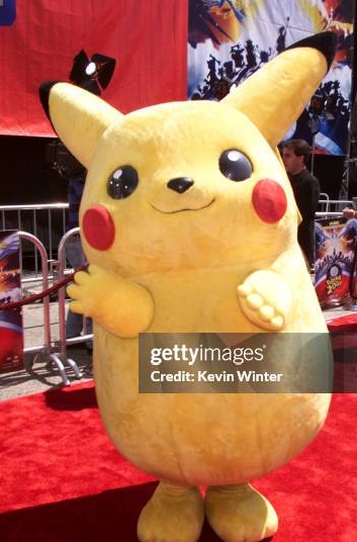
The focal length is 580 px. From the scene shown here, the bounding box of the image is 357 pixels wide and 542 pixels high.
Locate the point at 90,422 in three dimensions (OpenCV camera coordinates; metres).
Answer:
(-0.53, 0.92, 3.57)

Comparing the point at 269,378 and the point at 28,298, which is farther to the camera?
the point at 28,298

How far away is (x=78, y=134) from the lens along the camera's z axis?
2343mm

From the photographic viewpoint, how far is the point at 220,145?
6.37 ft

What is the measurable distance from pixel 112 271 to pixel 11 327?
2479 millimetres

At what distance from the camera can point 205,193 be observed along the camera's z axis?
184 centimetres

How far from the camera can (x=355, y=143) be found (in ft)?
66.6

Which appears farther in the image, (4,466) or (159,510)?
(4,466)

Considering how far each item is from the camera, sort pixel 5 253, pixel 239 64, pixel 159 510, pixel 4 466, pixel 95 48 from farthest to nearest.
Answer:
1. pixel 239 64
2. pixel 95 48
3. pixel 5 253
4. pixel 4 466
5. pixel 159 510

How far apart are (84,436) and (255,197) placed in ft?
6.79

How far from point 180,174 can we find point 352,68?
11.3m

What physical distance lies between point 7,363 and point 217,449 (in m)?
2.69

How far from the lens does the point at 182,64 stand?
8.72m

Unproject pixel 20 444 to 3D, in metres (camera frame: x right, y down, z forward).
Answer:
(-0.88, 0.97, 3.30)

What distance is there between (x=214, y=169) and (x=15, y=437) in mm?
2241

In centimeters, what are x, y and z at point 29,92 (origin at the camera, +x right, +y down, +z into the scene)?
(-187, -224, 732)

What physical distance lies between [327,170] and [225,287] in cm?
1159

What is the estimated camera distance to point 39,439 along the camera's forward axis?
11.0ft

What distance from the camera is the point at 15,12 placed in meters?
7.02

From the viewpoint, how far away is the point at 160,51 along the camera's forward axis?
27.7 feet

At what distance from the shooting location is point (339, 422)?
3.57 metres

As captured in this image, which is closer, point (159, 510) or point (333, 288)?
point (159, 510)

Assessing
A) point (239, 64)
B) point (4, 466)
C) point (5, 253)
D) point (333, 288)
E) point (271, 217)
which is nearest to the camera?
point (271, 217)
